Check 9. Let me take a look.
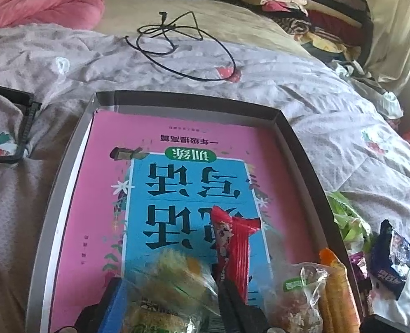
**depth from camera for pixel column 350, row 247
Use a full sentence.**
The distance from the camera to pixel column 350, row 247 is 8.0 inches.

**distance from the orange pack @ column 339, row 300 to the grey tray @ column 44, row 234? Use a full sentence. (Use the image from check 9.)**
The Euclidean distance from the orange pack @ column 339, row 300 to the grey tray @ column 44, row 234 measures 7.9 inches.

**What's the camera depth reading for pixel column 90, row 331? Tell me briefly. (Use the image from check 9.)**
Pixel column 90, row 331 is at a depth of 2.6 inches.

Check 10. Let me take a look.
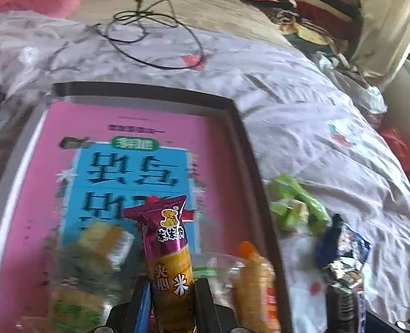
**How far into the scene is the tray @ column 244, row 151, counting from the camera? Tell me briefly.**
The depth of the tray @ column 244, row 151 is 10.7 inches.

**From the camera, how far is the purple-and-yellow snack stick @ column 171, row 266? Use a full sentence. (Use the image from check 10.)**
Along the camera's viewing axis, the purple-and-yellow snack stick @ column 171, row 266 is 4.1 inches out.

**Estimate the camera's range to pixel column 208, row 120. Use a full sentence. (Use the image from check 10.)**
The z-distance from the camera to pixel column 208, row 120 is 12.2 inches.

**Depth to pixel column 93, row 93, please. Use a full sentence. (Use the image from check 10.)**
From the look of it, pixel column 93, row 93 is 10.8 inches from the camera.

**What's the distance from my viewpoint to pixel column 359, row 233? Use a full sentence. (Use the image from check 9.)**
Seen from the camera, pixel column 359, row 233 lies at a depth of 7.7 inches.

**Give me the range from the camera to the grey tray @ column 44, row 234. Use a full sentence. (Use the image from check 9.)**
The grey tray @ column 44, row 234 has a depth from the camera of 5.4 inches.

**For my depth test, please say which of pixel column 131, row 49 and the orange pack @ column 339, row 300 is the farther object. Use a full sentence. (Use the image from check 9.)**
From the camera's viewpoint, the farther of pixel column 131, row 49 and the orange pack @ column 339, row 300 is pixel column 131, row 49.

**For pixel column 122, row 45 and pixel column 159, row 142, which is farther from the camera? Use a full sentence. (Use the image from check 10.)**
Comparing pixel column 159, row 142 and pixel column 122, row 45, the more distant object is pixel column 122, row 45.

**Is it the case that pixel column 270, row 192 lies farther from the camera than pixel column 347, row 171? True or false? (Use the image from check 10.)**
False.

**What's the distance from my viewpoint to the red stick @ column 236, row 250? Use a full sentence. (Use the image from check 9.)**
Relative to the camera, the red stick @ column 236, row 250 sits at a depth of 6.1 inches.

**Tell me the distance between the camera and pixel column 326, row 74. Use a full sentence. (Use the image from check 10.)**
Along the camera's viewing axis, pixel column 326, row 74 is 51.3 inches out.

